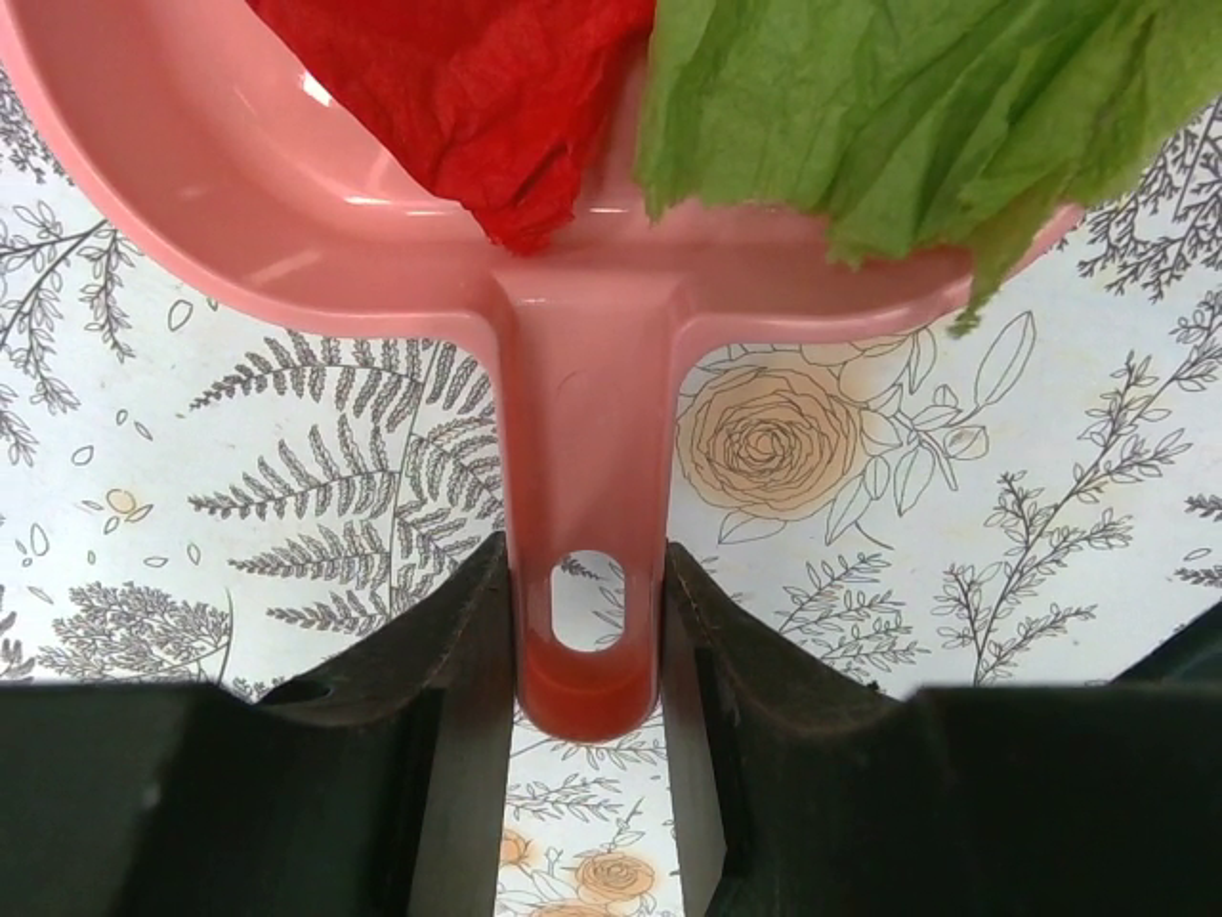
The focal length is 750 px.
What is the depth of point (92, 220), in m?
0.15
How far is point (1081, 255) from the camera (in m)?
0.14
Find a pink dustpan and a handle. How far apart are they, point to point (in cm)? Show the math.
Pink dustpan: pixel (172, 104), depth ≈ 11.1 cm
Handle: pixel (587, 383), depth ≈ 11.6 cm
Offset in the image plane ≈ 7.5 cm
Depth offset = 11.6 − 11.1 = 0.5 cm
Straight-line distance = √(offset in the image plane² + depth offset²) = √(7.5² + 0.5²) = 7.5 cm
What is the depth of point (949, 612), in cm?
18.2
